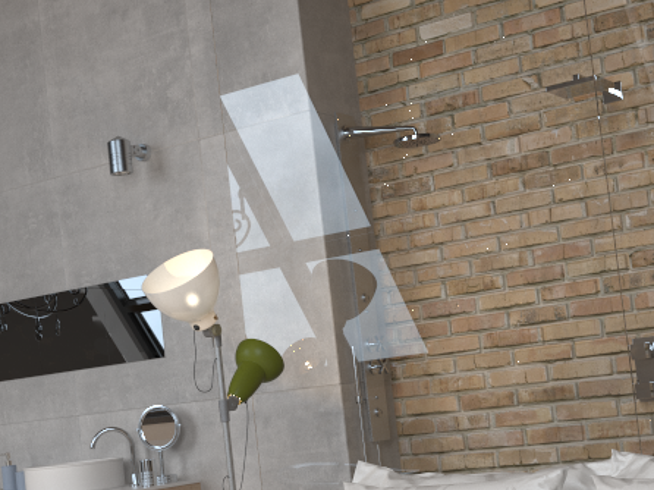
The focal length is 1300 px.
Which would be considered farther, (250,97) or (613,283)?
(250,97)

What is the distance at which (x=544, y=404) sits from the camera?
13.5 ft

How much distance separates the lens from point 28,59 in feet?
20.5

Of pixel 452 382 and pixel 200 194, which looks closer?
pixel 452 382

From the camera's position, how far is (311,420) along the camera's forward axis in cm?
457

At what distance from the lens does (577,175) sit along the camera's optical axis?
4102 millimetres

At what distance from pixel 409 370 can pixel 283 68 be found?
1.19 m

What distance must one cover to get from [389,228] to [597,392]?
906 mm

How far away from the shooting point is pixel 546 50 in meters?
4.18

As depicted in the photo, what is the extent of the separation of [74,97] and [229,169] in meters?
1.58

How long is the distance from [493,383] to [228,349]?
165cm

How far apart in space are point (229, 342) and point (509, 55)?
6.35ft

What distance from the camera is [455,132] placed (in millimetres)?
4331

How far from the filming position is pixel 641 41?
402cm

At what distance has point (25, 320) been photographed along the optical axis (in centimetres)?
619

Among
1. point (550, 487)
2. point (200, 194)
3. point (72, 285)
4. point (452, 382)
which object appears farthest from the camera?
point (72, 285)

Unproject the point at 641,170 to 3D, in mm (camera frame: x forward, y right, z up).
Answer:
(3997, 947, 220)

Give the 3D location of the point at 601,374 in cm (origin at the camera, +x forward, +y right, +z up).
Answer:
(403, 84, -40)

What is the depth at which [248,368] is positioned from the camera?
443cm

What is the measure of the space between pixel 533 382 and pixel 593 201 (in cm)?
59

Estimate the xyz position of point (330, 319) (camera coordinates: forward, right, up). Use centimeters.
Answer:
(455, 1, -26)

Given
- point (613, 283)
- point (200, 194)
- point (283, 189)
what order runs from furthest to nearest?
point (200, 194)
point (283, 189)
point (613, 283)

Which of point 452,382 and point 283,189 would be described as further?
point 283,189
